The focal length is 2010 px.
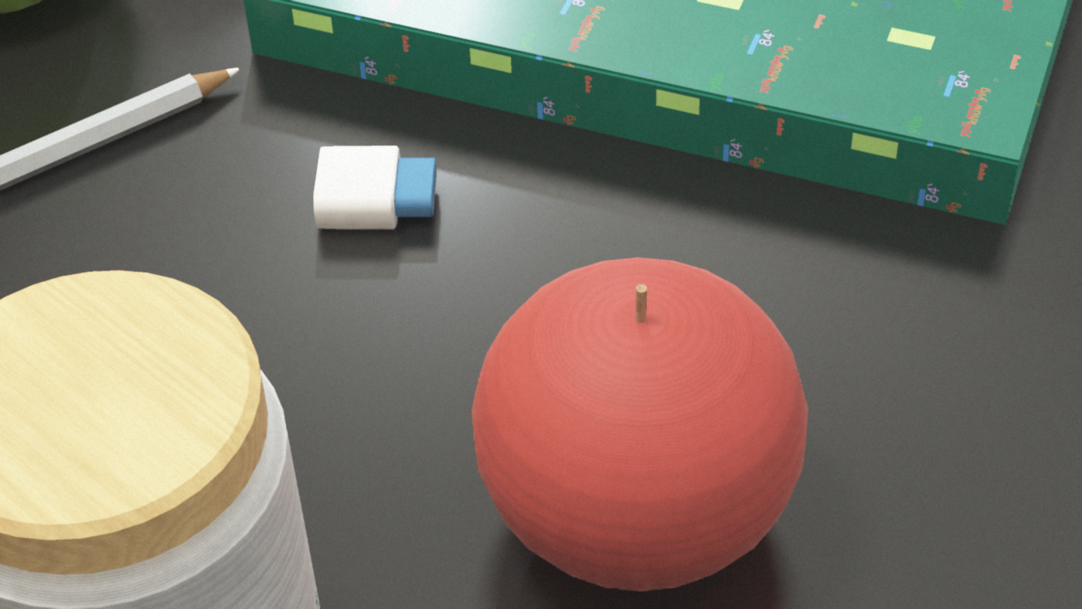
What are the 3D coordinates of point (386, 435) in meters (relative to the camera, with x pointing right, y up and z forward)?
(-0.041, -0.034, 0.529)

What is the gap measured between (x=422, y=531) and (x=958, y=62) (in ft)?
0.70

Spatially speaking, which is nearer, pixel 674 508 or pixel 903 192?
pixel 674 508

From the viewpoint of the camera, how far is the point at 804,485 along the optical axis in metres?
0.52

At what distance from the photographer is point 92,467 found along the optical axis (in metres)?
0.38

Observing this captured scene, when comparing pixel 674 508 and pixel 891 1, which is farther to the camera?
pixel 891 1

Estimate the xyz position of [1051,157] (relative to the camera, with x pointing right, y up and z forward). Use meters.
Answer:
(0.151, 0.043, 0.595)

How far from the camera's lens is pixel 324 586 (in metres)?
0.50

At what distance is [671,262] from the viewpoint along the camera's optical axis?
47.7 cm

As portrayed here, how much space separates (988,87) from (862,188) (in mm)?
46

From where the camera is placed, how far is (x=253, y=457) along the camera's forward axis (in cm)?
39.1

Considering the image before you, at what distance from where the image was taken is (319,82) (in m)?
0.63

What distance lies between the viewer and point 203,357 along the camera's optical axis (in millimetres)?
396

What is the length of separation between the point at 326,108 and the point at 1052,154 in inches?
8.60

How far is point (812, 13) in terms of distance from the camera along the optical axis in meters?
0.60

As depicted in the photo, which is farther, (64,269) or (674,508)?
(64,269)

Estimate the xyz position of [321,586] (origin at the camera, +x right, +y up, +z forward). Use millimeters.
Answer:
(-54, -70, 497)

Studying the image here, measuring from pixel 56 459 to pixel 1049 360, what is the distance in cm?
28.0

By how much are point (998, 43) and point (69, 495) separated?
13.04 inches

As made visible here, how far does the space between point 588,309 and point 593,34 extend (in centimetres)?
16.2

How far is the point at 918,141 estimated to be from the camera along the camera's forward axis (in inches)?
22.30
